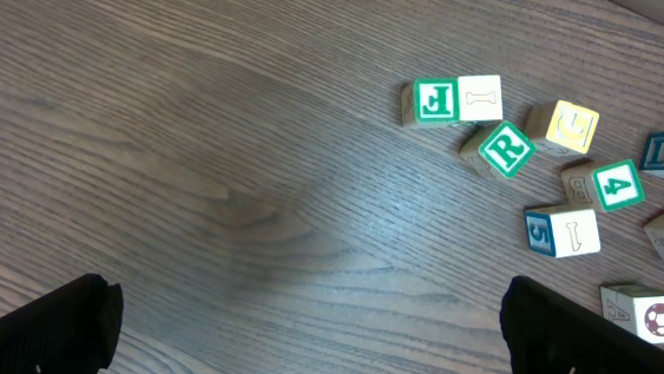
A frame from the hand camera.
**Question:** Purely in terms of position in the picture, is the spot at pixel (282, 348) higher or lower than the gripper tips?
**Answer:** lower

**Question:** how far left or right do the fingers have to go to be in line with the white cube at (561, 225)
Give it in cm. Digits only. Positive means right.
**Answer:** 17.7

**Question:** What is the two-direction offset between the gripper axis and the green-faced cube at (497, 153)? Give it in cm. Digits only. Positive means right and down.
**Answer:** [13.4, 3.5]

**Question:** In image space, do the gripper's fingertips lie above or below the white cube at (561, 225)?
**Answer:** below

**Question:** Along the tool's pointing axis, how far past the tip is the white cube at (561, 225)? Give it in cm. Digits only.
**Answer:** 13.8

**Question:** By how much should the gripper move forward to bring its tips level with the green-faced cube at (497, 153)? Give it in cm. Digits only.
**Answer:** 16.1

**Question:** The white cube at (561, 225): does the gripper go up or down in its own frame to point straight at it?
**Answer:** down

